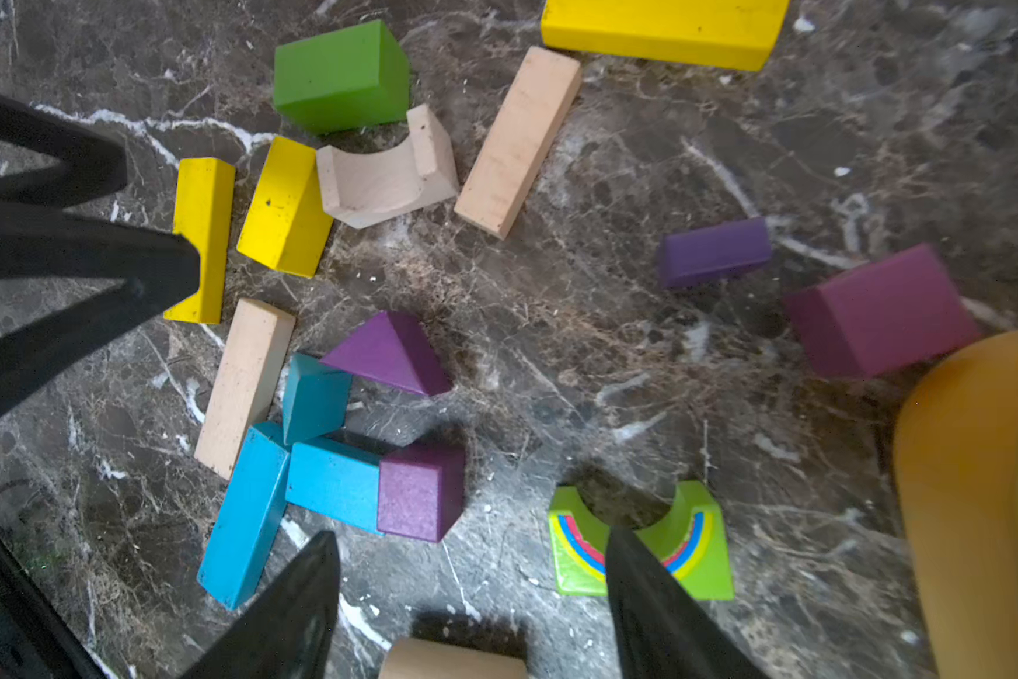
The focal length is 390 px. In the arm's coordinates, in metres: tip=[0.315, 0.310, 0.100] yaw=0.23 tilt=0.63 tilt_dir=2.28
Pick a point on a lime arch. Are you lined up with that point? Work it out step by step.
Lime arch: at (574, 555)
Where the gripper would land if it went straight down: (533, 463)
Error right in the image: about 0.019 m
Error up in the image: about -0.023 m
Image right, in the arm's axes = (cos(yaw), sin(yaw)) = (cos(0.23), sin(0.23)) = (0.974, 0.228)
Image up, in the arm's axes = (-sin(yaw), cos(yaw)) = (-0.228, 0.974)
Move = error right * image right + error up * image up = 0.019 * (0.974, 0.228) + (-0.023) * (-0.228, 0.974) = (0.024, -0.018) m
Goal = tip + move = (0.315, 0.310) + (0.024, -0.018) = (0.339, 0.292) m
Distance to move = sqrt(0.024^2 + (-0.018)^2) = 0.030 m
Lined up (within 0.02 m)? 0.030 >= 0.02, so no
